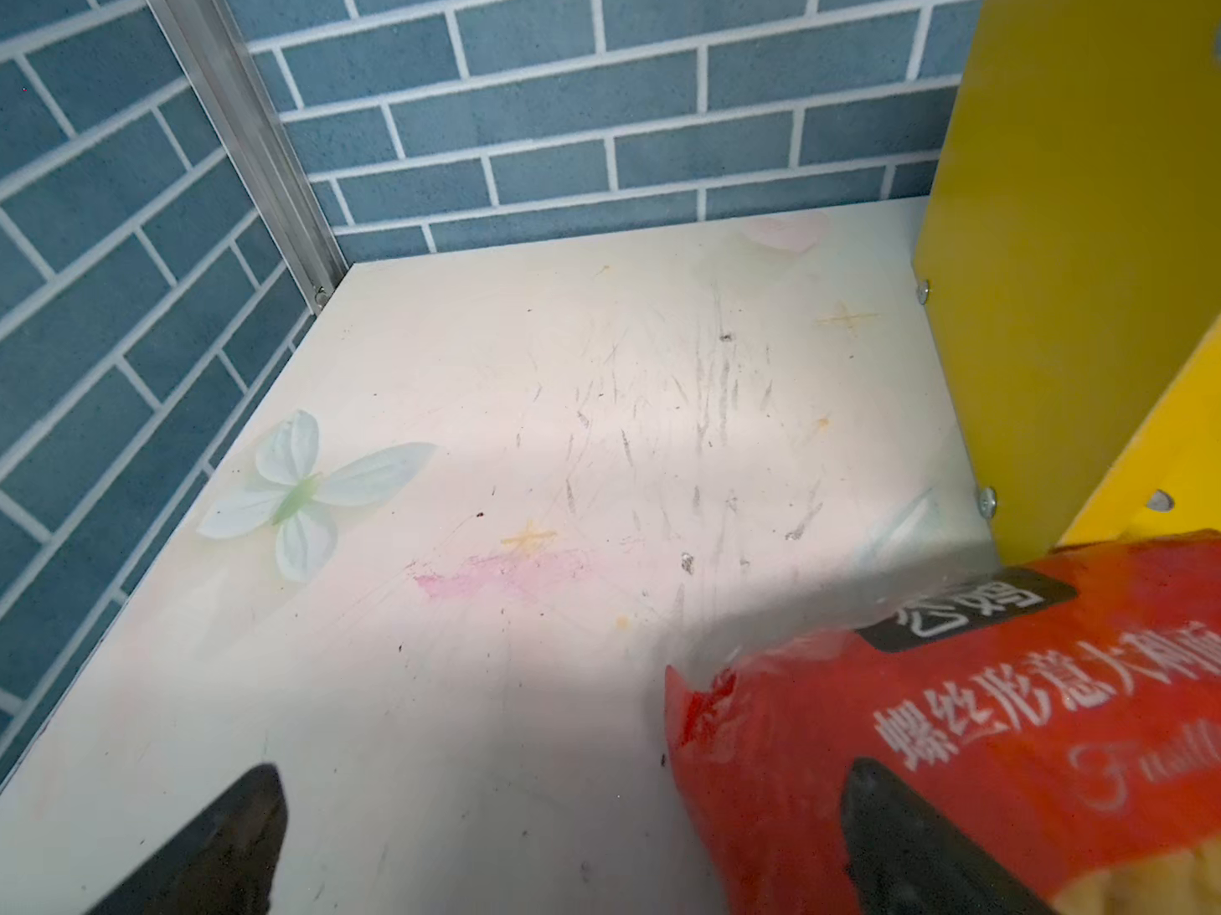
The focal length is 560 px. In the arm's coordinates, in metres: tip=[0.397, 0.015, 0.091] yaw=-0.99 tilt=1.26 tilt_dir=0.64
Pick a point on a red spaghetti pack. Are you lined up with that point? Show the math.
Red spaghetti pack: at (1101, 732)
Going straight down, the gripper lands at: (602, 894)
Offset right in the picture ≈ 0.101 m
Offset up in the picture ≈ 0.009 m
Picture right, in the arm's axes = (cos(yaw), sin(yaw)) = (cos(-0.99), sin(-0.99)) = (0.549, -0.836)
Picture up, in the arm's axes = (-sin(yaw), cos(yaw)) = (0.836, 0.549)
Move = offset right × picture right + offset up × picture up = 0.101 × (0.549, -0.836) + 0.009 × (0.836, 0.549) = (0.063, -0.079) m
New position = tip + move = (0.397, 0.015) + (0.063, -0.079) = (0.460, -0.064) m
Length of the move = √(0.063² + (-0.079)²) = 0.101 m
Lined up (within 0.02 m)? 0.101 ≥ 0.02, so no
